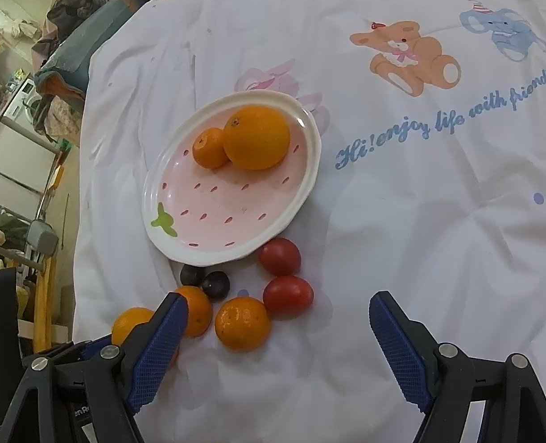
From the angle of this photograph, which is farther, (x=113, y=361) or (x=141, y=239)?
(x=141, y=239)

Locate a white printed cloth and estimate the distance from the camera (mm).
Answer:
[446,216], 174 mm

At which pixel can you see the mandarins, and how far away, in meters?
(243, 323), 0.187 meters

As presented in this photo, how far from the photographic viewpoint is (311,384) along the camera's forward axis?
16.9 cm

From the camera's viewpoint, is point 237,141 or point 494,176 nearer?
point 494,176

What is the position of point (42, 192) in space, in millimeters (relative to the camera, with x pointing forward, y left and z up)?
(1831, 2087, 263)

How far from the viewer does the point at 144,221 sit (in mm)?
267

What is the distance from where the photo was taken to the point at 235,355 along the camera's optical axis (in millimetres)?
202

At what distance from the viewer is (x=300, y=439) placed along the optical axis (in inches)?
5.87

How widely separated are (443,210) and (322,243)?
9.7cm

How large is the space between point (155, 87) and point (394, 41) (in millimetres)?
371

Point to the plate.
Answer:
(165, 234)

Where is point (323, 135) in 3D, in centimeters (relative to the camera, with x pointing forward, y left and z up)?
(24.5, -4.7, 8.0)

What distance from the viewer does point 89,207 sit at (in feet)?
1.048

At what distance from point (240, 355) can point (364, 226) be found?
0.139 m

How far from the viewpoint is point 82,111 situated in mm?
449

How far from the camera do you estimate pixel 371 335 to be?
0.162 m

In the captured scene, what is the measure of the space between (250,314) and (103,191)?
27.7 centimetres

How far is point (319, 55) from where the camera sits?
0.923 feet

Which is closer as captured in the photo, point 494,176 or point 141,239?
point 494,176
